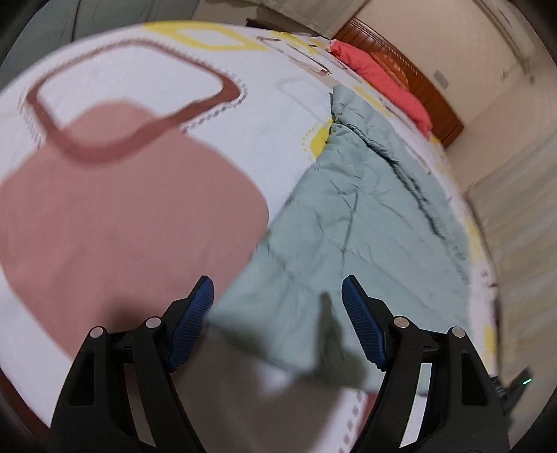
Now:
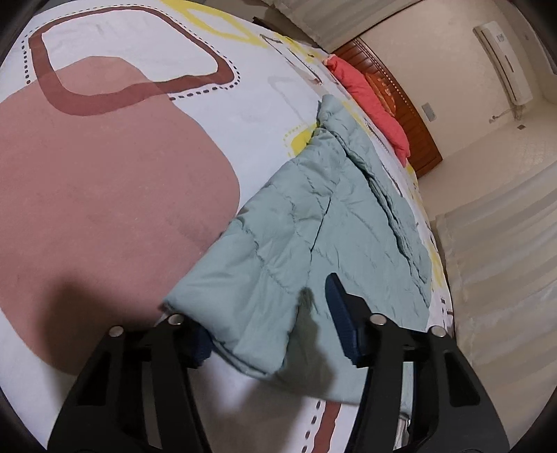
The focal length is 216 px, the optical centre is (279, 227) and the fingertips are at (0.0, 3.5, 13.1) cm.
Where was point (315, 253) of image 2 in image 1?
[347, 254]
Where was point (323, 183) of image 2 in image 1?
[347, 181]
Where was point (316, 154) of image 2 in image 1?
[336, 153]
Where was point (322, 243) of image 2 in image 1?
[353, 242]
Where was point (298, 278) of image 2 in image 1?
[330, 281]
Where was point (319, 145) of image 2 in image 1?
[338, 142]
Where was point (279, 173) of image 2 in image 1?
[301, 185]
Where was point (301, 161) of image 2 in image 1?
[321, 165]
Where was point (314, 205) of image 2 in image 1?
[341, 205]
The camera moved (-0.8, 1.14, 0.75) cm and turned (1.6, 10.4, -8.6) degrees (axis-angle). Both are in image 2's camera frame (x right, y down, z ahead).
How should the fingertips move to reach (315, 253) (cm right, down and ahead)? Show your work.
In image 1: (347, 254)
Lens distortion: too large to triangulate
Depth by eye ≈ 16.5 cm
Right of the camera = (x − centre x) × depth ÷ focal length = (315 − 279) × 16.5 ÷ 216 = 2.8 cm
Down from the camera = (y − centre y) × depth ÷ focal length = (253 − 227) × 16.5 ÷ 216 = 2.0 cm
From the fingertips = (right, down, depth) − fingertips = (2.8, 2.0, 16.5) − (0.0, 3.5, 13.1) = (2.8, -1.5, 3.4) cm
Between the fingers? no
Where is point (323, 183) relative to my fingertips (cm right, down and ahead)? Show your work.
In image 1: (347, 181)
Lens distortion: small
Without the rotation = (347, 181) rotated by (-1.6, -10.4, 8.6) degrees = (311, 196)
Disparity in y = 196 − 183 = 13 px
Pixels from centre = 196 − 227 = -31 px
Depth = (focal length × move down − pixels from centre × move ahead) ÷ disparity = (216 × 1.14 − (-31) × 0.75) ÷ 13 = (246.24 − (-23.25)) ÷ 13 = 269.49 ÷ 13 = 20.7 cm
Right of the camera = (x − centre x) × depth ÷ focal length = (323 − 279) × 20.7 ÷ 216 = 4.2 cm
Down from the camera = (y − centre y) × depth ÷ focal length = (183 − 227) × 20.7 ÷ 216 = -4.2 cm
From the fingertips = (right, down, depth) − fingertips = (4.2, -4.2, 20.7) − (0.0, 3.5, 13.1) = (4.2, -7.7, 7.6) cm
Between the fingers? no
